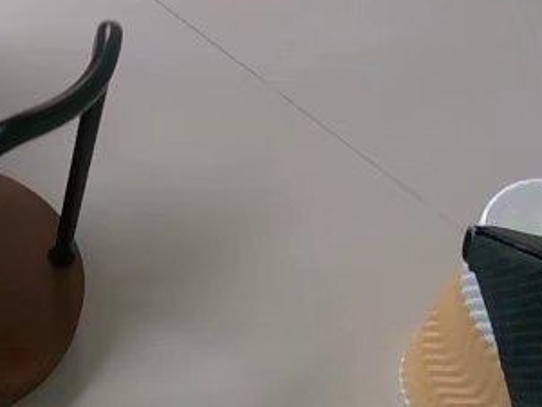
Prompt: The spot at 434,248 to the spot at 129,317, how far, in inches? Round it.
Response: It comes to 6 in.

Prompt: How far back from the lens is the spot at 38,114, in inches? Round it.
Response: The spot at 38,114 sits about 7 in away.

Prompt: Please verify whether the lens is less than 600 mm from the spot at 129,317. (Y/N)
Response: Y

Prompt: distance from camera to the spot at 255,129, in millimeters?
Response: Maybe 364 mm.

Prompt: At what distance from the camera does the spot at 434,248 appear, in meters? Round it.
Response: About 0.35 m.

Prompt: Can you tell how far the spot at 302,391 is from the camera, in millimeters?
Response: 283 mm, roughly.

